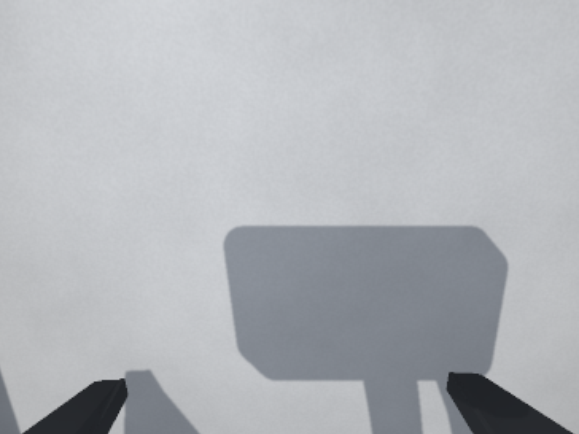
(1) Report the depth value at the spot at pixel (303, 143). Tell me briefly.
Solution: Estimated at 7.1 centimetres.
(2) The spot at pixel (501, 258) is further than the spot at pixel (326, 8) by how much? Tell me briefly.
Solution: About 2.0 centimetres further away.
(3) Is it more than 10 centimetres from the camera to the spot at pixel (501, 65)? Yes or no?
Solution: No.
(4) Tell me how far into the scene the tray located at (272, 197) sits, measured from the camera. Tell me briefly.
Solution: Looks like 7.5 centimetres.
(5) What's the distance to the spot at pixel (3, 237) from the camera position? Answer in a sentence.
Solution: I'd estimate 7.5 centimetres.
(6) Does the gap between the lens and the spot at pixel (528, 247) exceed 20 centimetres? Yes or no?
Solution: No.
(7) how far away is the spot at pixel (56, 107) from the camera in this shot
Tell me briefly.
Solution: Approximately 6.6 centimetres.
